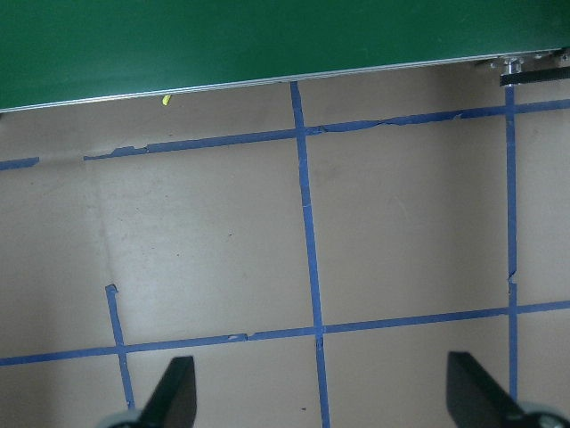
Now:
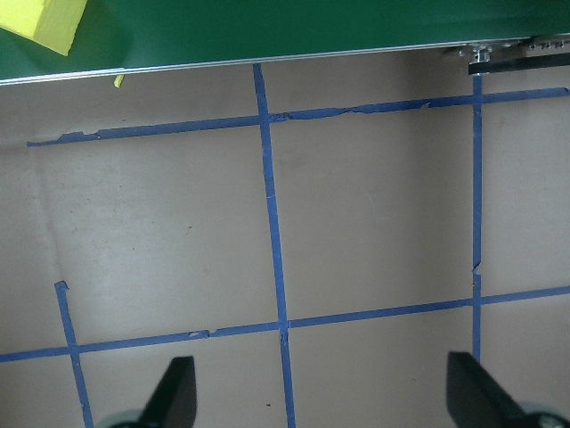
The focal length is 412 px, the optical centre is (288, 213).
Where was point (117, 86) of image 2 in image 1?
[165, 104]
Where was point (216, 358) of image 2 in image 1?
[254, 361]
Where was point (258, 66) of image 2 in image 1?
[295, 83]
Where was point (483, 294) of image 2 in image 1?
[519, 303]
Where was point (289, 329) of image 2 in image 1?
[324, 334]
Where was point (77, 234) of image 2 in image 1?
[126, 241]
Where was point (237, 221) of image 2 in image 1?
[274, 229]
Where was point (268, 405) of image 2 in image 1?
[303, 409]
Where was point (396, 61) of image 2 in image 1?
[428, 75]
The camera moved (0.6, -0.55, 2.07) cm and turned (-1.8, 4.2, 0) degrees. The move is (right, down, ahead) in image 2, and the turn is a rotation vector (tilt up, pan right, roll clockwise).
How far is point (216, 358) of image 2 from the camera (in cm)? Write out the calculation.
Same point in image 1: (254, 361)
Lens distortion: small
With the camera's turn undone = (254, 361) rotated by (1.8, -4.2, 0) degrees = (224, 348)
Shift in y = 348 - 358 = -10 px
Pixels from centre = 348 - 213 = 135 px
Depth = (focal length × move down - pixels from centre × move ahead) / shift = (412 × (-0.55) - 135 × 2.07) / (-10) = (-226.6 - 279.45) / (-10) = -506.05 / (-10) = 50.6 cm
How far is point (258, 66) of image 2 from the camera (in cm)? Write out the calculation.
Same point in image 1: (295, 83)
Lens distortion: small
With the camera's turn undone = (295, 83) rotated by (1.8, -4.2, 0) degrees = (265, 68)
Shift in x = 265 - 258 = 7 px, too small to triangulate
Estimated depth ≈ 43.8 cm
